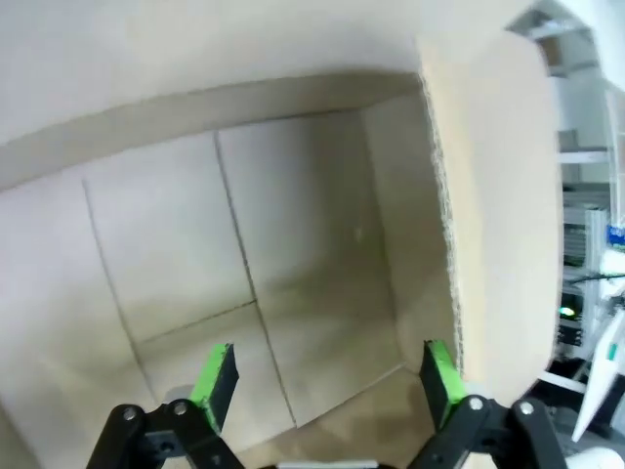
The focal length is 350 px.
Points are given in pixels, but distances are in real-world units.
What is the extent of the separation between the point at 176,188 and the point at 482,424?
0.700 ft

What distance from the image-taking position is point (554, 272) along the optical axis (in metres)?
0.506

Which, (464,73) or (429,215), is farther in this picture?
(464,73)

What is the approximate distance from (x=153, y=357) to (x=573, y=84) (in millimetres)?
2379

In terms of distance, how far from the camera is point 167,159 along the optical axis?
0.214 metres

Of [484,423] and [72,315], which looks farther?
[72,315]

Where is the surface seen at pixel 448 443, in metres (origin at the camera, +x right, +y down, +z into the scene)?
(0.036, 0.053, 0.079)

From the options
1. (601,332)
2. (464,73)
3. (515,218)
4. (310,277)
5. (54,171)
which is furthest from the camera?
(601,332)

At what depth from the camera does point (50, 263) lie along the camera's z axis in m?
0.182

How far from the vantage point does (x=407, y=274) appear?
0.938 feet

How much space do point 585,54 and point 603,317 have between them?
5.893 ft

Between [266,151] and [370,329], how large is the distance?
0.178 metres

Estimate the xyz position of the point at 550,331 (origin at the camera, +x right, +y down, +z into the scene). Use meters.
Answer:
(0.436, 0.162, 0.533)

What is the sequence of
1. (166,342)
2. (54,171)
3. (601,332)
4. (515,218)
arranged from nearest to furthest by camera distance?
(54,171)
(166,342)
(515,218)
(601,332)

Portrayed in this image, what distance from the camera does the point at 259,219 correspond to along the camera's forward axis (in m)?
0.249

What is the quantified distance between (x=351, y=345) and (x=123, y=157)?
23.3 cm

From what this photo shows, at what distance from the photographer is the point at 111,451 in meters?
0.072

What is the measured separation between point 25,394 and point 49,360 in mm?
39

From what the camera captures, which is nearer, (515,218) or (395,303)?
(395,303)

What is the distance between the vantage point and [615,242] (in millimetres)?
1113

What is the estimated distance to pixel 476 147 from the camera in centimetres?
36.2

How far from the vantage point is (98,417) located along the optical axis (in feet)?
0.659

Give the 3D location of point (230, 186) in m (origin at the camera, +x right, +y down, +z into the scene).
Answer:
(-0.057, -0.040, 0.237)
